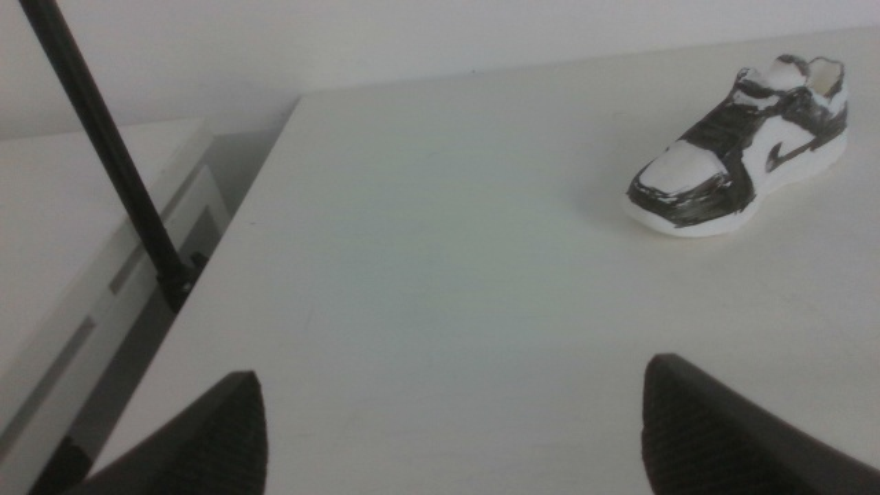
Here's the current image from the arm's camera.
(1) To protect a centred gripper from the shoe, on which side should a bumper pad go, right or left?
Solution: Right.
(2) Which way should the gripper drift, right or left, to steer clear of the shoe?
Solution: Left.
